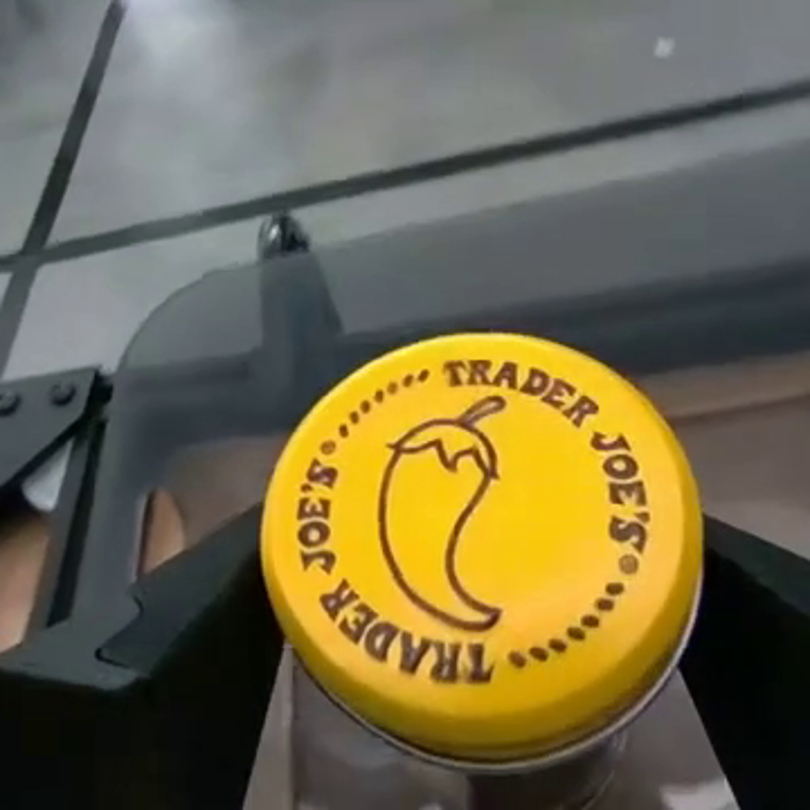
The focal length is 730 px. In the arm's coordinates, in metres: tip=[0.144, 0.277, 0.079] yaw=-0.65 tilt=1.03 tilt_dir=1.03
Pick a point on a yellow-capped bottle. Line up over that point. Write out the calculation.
Yellow-capped bottle: at (478, 541)
Going straight down, the gripper lands at: (456, 539)
Offset right in the picture ~ 0.005 m
Offset up in the picture ~ -0.018 m
Picture right, in the arm's axes = (cos(yaw), sin(yaw)) = (cos(-0.65), sin(-0.65)) = (0.796, -0.605)
Picture up, in the arm's axes = (-sin(yaw), cos(yaw)) = (0.605, 0.796)
Move = offset right * picture right + offset up * picture up = 0.005 * (0.796, -0.605) + (-0.018) * (0.605, 0.796) = (-0.007, -0.017) m
Goal = tip + move = (0.144, 0.277) + (-0.007, -0.017) = (0.137, 0.260) m
Length of the move = sqrt((-0.007)**2 + (-0.017)**2) = 0.018 m
Lined up before the move (within 0.02 m)? 0.018 < 0.02, so yes
